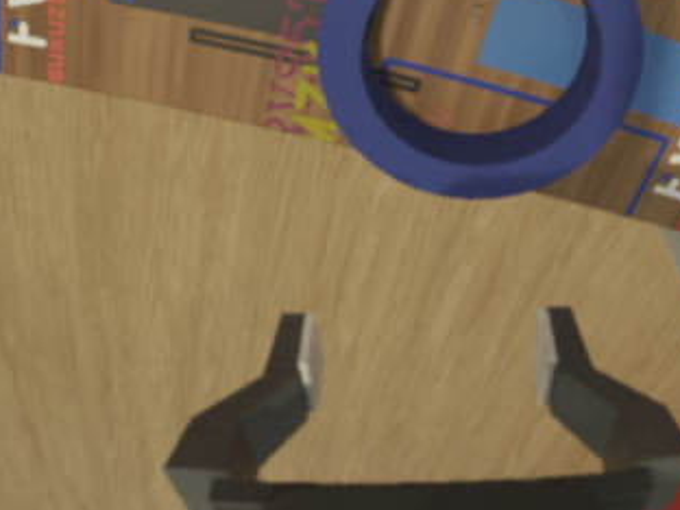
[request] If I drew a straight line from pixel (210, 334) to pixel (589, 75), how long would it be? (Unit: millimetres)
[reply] 1314
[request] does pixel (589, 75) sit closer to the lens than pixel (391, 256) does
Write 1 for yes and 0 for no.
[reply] 1
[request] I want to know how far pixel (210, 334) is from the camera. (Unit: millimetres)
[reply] 1446
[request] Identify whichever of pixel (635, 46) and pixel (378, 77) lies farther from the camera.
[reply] pixel (378, 77)
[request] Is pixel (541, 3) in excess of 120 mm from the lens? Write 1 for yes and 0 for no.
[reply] 1
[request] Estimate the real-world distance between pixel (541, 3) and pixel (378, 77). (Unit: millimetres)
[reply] 62
